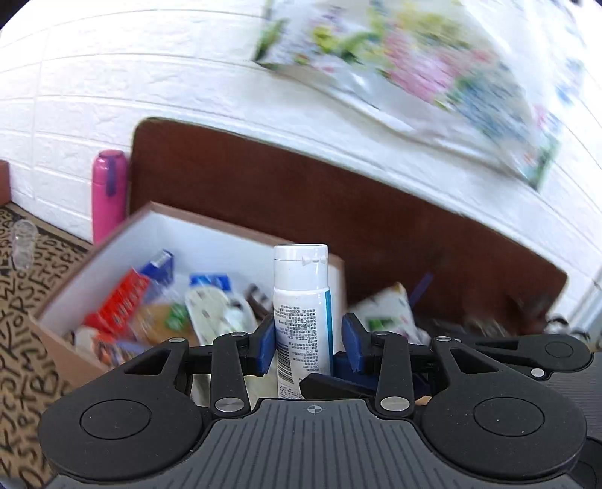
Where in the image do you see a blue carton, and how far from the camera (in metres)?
(160, 265), 0.371 metres

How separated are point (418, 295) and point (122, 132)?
0.546 m

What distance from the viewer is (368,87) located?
1.012 feet

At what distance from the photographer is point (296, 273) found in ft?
0.431

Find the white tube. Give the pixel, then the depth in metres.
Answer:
(302, 301), 0.131 metres

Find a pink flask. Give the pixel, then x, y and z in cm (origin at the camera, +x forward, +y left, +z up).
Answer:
(109, 196), at (33.6, 30.4, 8.9)

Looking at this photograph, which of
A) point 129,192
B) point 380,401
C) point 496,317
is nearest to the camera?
point 380,401

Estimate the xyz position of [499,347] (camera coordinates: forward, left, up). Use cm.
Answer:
(13.1, -10.8, -5.3)

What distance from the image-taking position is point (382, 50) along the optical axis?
0.263m

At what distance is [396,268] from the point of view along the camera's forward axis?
0.426 metres

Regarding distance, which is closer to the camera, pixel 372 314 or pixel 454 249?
pixel 372 314

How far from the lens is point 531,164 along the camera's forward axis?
300 mm

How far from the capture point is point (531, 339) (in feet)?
0.409

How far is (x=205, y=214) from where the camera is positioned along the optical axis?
1.312ft

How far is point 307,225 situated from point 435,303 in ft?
0.858

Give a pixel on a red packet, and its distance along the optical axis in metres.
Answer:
(117, 305), 0.265 metres

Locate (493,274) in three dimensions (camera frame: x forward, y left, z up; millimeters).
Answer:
(425, -320, -33)

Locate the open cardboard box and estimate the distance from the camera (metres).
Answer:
[124, 241], 0.323 metres

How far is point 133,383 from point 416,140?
1.333 ft

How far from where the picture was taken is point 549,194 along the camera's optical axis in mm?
378

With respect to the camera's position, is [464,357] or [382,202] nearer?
[464,357]

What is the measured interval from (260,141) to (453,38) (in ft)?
0.928
